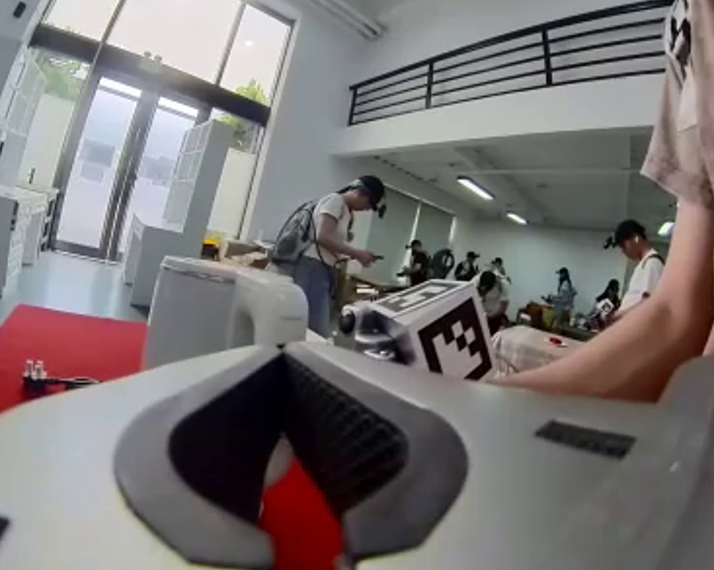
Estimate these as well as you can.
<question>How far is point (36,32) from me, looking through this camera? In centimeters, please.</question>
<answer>111.5</answer>
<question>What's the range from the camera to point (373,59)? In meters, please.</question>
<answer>3.951</answer>
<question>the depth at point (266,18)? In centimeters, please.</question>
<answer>302.8</answer>
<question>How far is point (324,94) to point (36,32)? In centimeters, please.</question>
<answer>409.4</answer>
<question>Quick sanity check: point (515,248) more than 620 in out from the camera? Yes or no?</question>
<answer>No</answer>
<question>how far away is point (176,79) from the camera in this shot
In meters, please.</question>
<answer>2.522</answer>
